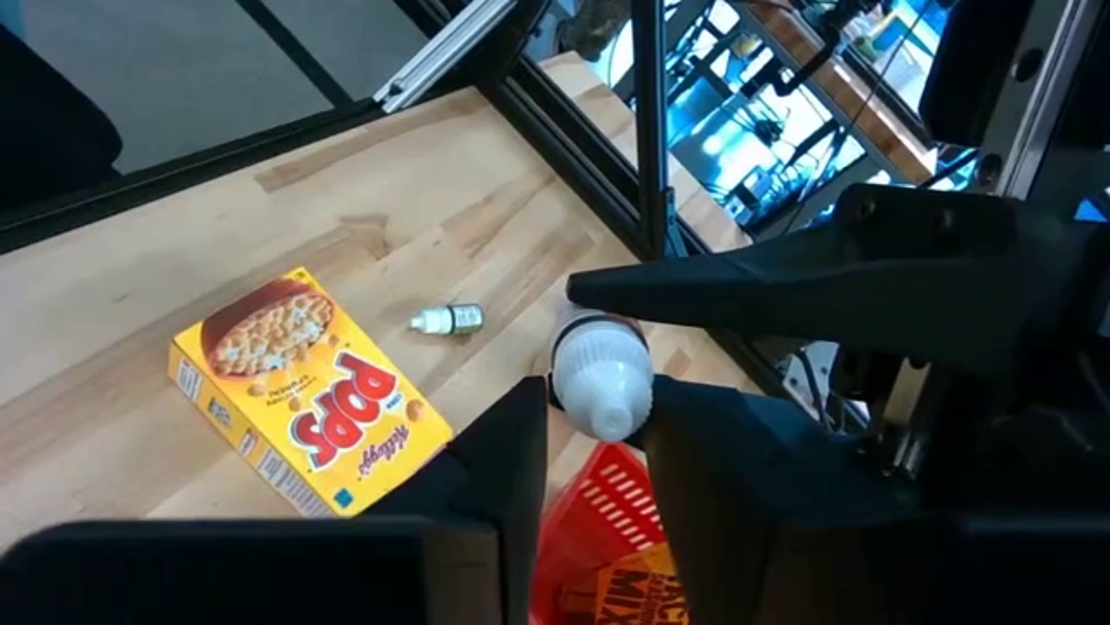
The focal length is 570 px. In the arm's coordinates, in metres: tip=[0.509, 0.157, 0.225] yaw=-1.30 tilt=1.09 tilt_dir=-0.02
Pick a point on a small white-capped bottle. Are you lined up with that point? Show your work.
Small white-capped bottle: pixel (602, 374)
Going straight down, the gripper lands at: (345, 600)
Offset right in the image ~ -0.012 m, after correcting for the viewing angle (in raw pixels, the point is right of the landing spot)
Offset up in the image ~ -0.005 m, after correcting for the viewing angle (in raw pixels, the point is above the landing spot)
Image right, in the arm's axes = (cos(yaw), sin(yaw)) = (cos(-1.30), sin(-1.30)) = (0.267, -0.964)
Image up, in the arm's axes = (-sin(yaw), cos(yaw)) = (0.964, 0.267)
Move = offset right * image right + offset up * image up = -0.012 * (0.267, -0.964) + (-0.005) * (0.964, 0.267) = (-0.008, 0.010) m
New position = tip + move = (0.509, 0.157) + (-0.008, 0.010) = (0.501, 0.167) m
Length of the move = sqrt((-0.008)**2 + 0.010**2) = 0.013 m
Lined up (within 0.02 m)? 0.013 < 0.02, so yes
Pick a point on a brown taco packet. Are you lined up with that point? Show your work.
Brown taco packet: pixel (611, 599)
Going straight down, the gripper lands at: (345, 600)
Offset right in the image ~ 0.129 m
Offset up in the image ~ 0.007 m
Image right, in the arm's axes = (cos(yaw), sin(yaw)) = (cos(-1.30), sin(-1.30)) = (0.267, -0.964)
Image up, in the arm's axes = (-sin(yaw), cos(yaw)) = (0.964, 0.267)
Move = offset right * image right + offset up * image up = 0.129 * (0.267, -0.964) + 0.007 * (0.964, 0.267) = (0.041, -0.122) m
New position = tip + move = (0.509, 0.157) + (0.041, -0.122) = (0.550, 0.035) m
Length of the move = sqrt(0.041**2 + (-0.122)**2) = 0.129 m
Lined up (within 0.02 m)? 0.129 >= 0.02, so no
